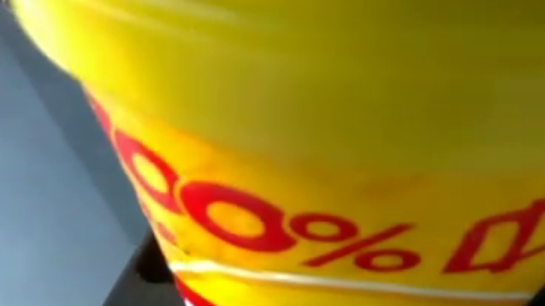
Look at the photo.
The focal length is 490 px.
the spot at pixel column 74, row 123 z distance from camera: 0.319 m
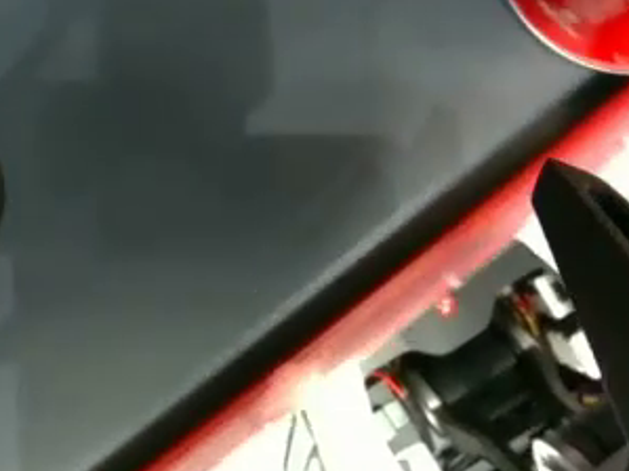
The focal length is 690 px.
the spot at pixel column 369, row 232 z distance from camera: 0.176 m
